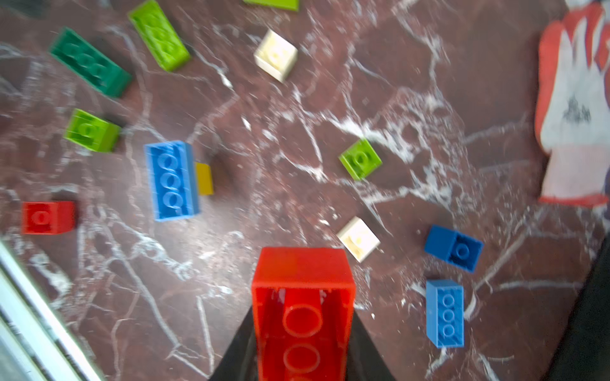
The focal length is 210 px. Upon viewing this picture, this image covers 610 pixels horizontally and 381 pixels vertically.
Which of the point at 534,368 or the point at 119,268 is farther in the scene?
the point at 534,368

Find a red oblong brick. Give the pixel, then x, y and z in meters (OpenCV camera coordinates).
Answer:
(302, 312), at (0.001, 0.040, 0.074)

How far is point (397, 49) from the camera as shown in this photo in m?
0.260

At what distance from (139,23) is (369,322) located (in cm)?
41.8

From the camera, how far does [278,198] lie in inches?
10.09

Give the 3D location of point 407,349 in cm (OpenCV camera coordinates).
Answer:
(13.3, 18.9, 26.6)

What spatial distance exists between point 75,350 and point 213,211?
21.7cm

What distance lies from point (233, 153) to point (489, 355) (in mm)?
396

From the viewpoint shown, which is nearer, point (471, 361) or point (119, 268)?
point (119, 268)

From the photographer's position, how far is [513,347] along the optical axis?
272 mm

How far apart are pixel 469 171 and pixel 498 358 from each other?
0.225 m

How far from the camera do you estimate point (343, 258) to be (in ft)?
0.250

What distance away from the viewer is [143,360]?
25.2 centimetres

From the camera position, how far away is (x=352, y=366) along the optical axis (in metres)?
0.070

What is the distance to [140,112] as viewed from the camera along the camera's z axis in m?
0.248

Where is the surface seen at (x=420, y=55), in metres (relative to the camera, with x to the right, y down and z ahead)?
(0.147, -0.150, 0.261)

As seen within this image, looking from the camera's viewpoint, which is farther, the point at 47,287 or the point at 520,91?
the point at 520,91

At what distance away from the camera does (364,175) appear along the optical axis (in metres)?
0.236
